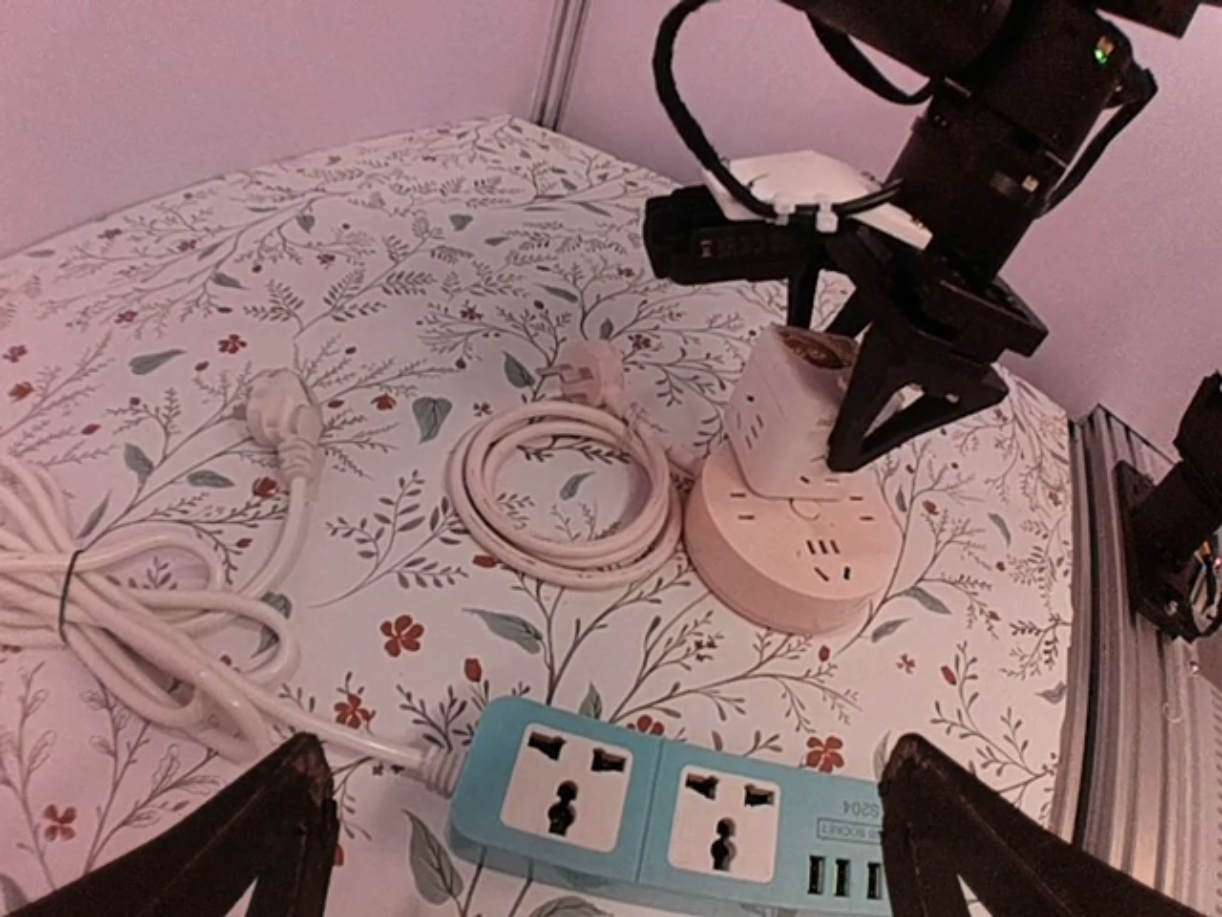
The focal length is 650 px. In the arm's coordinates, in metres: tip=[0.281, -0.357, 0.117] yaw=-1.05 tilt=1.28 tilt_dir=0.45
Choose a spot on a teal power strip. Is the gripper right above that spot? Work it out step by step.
Teal power strip: at (569, 801)
Where the gripper would land: (515, 890)
Gap right in the image ≈ 0.010 m
Gap up in the image ≈ 0.024 m
Image right, in the arm's axes = (cos(yaw), sin(yaw)) = (cos(-1.05), sin(-1.05)) = (0.498, -0.867)
Image up, in the arm's axes = (-sin(yaw), cos(yaw)) = (0.867, 0.498)
Move = gap right * image right + gap up * image up = 0.010 * (0.498, -0.867) + 0.024 * (0.867, 0.498) = (0.026, 0.003) m
New position = tip + move = (0.281, -0.357) + (0.026, 0.003) = (0.307, -0.354) m
Distance to move = sqrt(0.026^2 + 0.003^2) = 0.026 m
Lined up (within 0.02 m)? 0.026 >= 0.02, so no
